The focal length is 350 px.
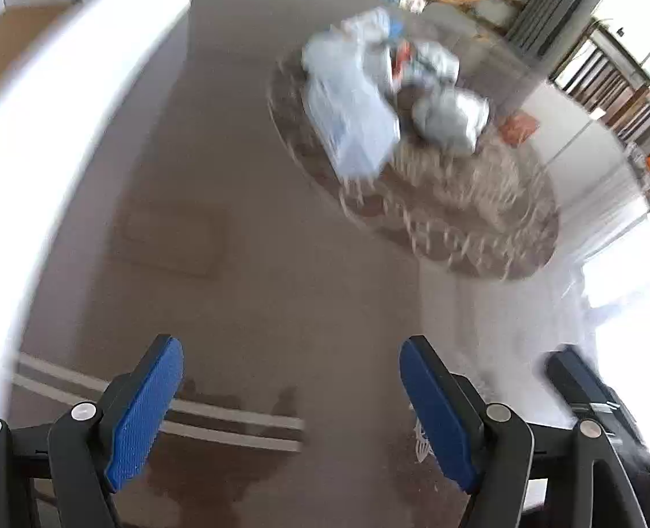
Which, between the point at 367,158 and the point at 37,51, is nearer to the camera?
the point at 37,51

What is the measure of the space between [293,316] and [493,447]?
159mm

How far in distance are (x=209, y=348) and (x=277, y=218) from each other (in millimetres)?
100

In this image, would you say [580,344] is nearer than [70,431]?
No

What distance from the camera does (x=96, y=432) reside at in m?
0.064

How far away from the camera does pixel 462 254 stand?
281mm

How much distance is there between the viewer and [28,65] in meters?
0.109

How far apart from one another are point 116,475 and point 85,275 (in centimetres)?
16.6

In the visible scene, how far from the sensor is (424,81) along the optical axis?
36.7 centimetres

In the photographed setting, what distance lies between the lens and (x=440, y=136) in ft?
1.019

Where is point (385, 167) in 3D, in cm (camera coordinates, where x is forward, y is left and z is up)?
(29.3, -5.3, 8.2)

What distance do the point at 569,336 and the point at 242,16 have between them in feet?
1.671

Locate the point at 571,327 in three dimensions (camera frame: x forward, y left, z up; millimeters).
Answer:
(295, -254, -67)

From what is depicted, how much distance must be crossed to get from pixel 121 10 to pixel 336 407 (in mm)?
316

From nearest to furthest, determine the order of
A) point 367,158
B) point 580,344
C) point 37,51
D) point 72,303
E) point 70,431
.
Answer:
point 70,431 < point 37,51 < point 72,303 < point 367,158 < point 580,344

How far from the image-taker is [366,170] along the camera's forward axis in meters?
0.270

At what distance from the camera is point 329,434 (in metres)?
0.192

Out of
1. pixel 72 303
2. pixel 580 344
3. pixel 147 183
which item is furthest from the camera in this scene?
pixel 580 344

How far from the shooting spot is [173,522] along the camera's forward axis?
14.3cm

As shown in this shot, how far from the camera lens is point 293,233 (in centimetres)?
23.9

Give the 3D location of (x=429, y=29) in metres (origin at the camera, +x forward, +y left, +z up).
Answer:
(0.484, -0.189, 0.390)

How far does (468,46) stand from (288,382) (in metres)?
0.620

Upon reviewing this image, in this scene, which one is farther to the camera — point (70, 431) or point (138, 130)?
point (138, 130)
